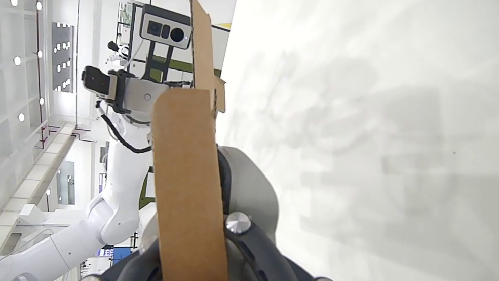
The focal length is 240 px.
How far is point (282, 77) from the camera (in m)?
0.390
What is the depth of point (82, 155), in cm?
567.3
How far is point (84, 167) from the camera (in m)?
5.701
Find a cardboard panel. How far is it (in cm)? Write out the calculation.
Pixel: (187, 190)
Opposite edges: (157, 210), (222, 204)
Apparent size = sqrt((222 - 157)^2 + (210 - 204)^2) = 65 px
Actual size: about 2.3 cm
Distance = focal length * actual size / apparent size = 240 * 2.3 / 65 = 8.5 cm
